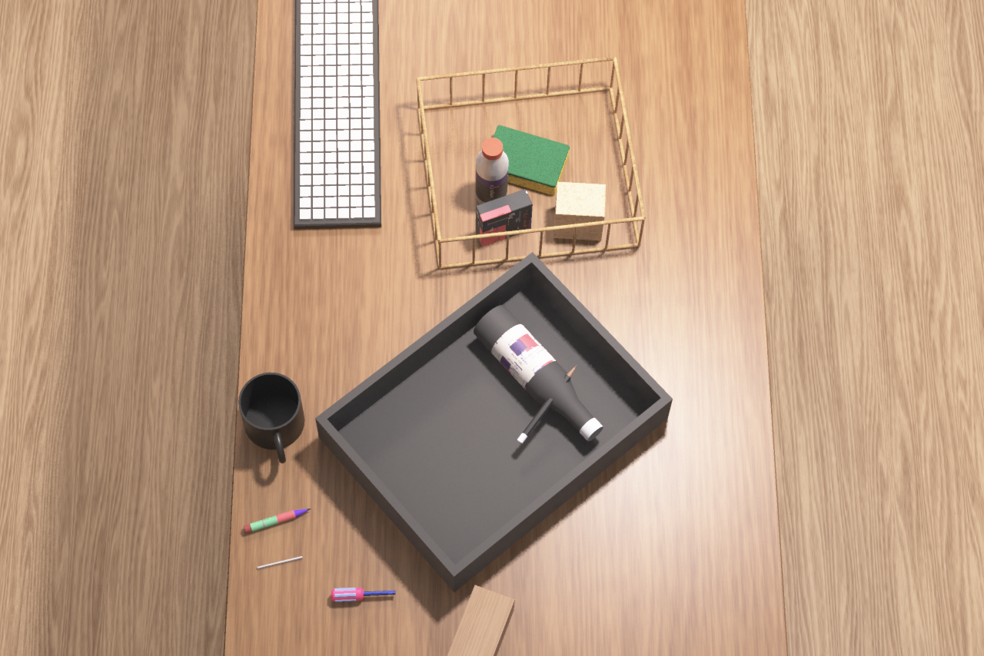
[request] depth from camera for the screwdriver at column 355, row 594
In m, please. A rough figure will do. Format: JSON
[reply] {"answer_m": 2.8}
[request] Please compare the box at column 580, row 210 and the spot at pixel column 157, row 518 and say which is nearer to the camera. Format: JSON
[reply] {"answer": "box at column 580, row 210"}
[request] Say which is more distant from the camera: the bottle at column 491, row 171 or the spot at pixel column 869, row 41. Format: JSON
[reply] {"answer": "spot at pixel column 869, row 41"}
[request] What distance separates the bottle at column 491, row 171 from the spot at pixel column 356, row 422? In m, please. A rough figure will do. Format: JSON
[reply] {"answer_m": 0.4}
